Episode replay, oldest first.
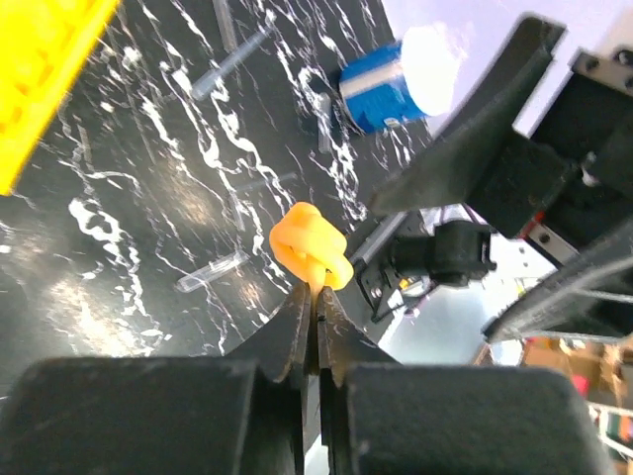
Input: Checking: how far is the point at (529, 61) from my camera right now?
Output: about 17.9 cm
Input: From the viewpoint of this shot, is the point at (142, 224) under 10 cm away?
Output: no
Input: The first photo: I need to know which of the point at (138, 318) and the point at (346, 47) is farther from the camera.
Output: the point at (346, 47)
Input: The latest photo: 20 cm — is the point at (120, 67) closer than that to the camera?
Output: no
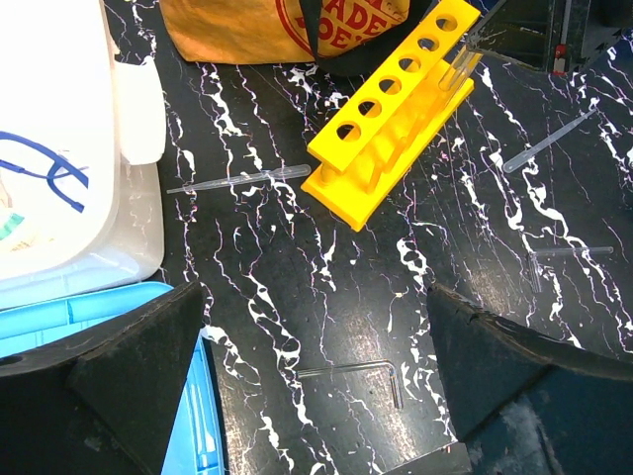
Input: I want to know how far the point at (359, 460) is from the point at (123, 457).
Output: about 31.8 cm
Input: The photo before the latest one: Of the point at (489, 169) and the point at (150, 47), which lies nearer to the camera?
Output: the point at (489, 169)
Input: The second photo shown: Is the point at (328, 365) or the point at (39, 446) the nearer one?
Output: the point at (39, 446)
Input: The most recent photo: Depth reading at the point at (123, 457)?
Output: about 9.0 cm
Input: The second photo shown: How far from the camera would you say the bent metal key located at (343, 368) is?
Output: about 37.5 cm
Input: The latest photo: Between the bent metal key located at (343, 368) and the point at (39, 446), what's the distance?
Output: about 33.0 cm
